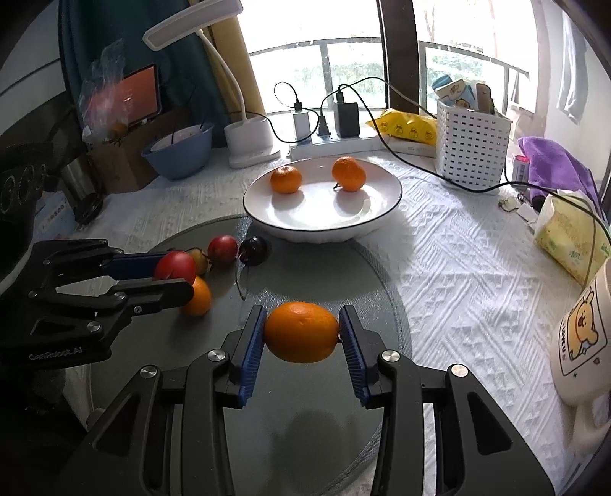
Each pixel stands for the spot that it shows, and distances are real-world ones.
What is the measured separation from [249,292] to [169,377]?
0.131 metres

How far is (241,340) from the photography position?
0.088m

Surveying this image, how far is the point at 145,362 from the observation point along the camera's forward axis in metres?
0.152

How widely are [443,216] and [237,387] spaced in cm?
26.1

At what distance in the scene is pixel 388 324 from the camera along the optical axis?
0.510 ft

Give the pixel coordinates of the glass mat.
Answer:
(324, 419)

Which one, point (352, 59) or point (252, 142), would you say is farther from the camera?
point (352, 59)

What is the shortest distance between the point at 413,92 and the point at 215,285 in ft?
1.615

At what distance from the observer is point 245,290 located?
198mm

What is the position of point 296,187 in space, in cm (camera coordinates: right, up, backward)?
(-0.7, 7.7, -28.8)

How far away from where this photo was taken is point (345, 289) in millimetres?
185

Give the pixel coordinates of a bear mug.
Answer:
[580,343]

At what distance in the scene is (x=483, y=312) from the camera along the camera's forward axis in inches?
5.57

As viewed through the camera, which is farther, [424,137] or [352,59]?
[352,59]

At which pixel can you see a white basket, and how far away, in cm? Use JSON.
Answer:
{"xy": [471, 147], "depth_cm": 22.0}

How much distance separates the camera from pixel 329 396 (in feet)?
0.412

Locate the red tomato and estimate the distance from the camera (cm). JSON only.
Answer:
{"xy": [175, 266], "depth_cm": 13.9}

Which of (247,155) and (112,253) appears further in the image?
(247,155)

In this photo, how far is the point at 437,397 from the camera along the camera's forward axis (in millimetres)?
60

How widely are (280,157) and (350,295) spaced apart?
13.18 inches

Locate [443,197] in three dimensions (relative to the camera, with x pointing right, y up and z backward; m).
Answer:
(0.182, 0.066, -0.258)

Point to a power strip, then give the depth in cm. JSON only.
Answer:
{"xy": [332, 144], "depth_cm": 38.3}

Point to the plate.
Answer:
(324,228)
